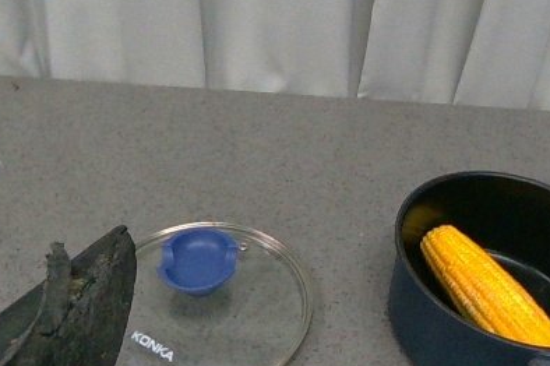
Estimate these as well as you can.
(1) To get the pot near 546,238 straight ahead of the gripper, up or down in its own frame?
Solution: Down.
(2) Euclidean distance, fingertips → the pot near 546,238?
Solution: 39.6 cm.
